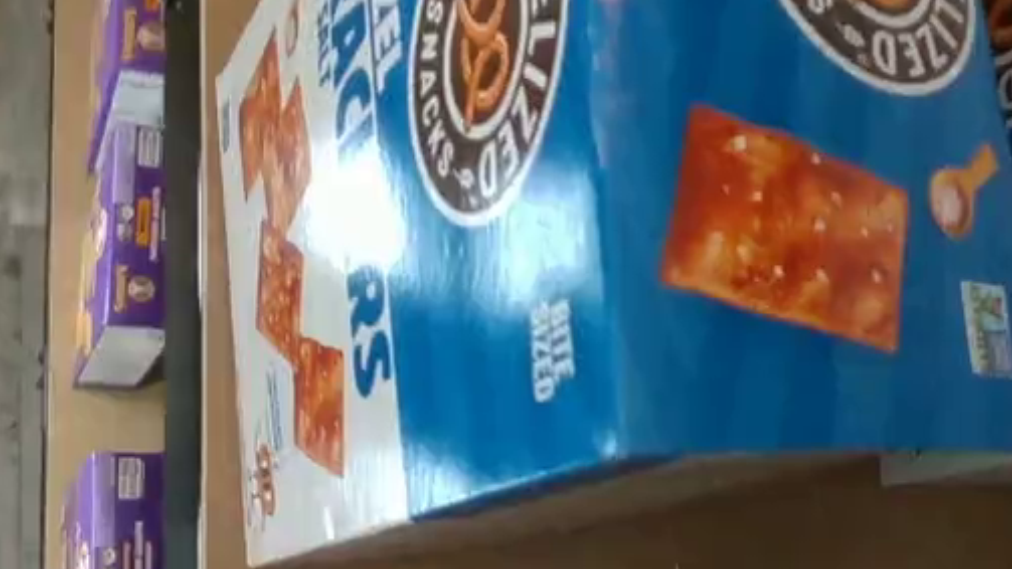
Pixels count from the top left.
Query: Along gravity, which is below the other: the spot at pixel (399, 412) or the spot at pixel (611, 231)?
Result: The spot at pixel (399, 412) is lower.
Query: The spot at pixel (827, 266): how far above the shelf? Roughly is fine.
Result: It's 220 millimetres up.
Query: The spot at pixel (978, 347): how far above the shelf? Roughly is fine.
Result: Its height is 219 millimetres.
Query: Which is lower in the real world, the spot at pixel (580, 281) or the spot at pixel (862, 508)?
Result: The spot at pixel (862, 508) is lower.
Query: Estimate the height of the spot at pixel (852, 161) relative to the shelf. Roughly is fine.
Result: Its height is 220 millimetres.
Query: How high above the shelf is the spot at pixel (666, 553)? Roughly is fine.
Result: Its height is 0 millimetres.
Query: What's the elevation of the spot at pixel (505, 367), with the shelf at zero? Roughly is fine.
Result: It's 180 millimetres up.
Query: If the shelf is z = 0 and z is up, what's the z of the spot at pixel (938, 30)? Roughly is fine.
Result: It's 219 millimetres up.
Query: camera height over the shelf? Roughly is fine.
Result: The camera is at 337 millimetres.
